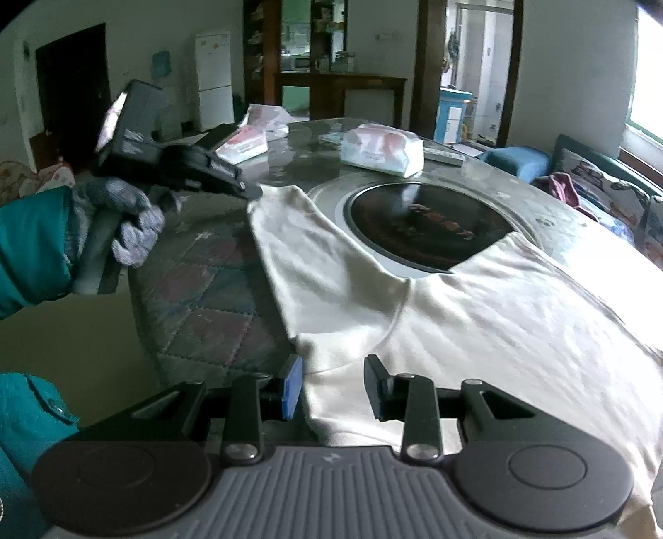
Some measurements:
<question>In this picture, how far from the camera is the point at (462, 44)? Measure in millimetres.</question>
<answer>It's roughly 2842 mm from the lens.</answer>
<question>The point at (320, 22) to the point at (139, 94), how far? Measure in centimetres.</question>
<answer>About 361.7 cm apart.</answer>
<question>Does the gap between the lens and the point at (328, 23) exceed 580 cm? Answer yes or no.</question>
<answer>no</answer>
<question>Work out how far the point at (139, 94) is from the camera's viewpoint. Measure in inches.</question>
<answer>Approximately 7.5 in.</answer>
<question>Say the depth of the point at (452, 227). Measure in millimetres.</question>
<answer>Roughly 365 mm from the viewpoint.</answer>
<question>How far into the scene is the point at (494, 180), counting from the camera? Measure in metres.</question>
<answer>Close to 0.514 m.</answer>
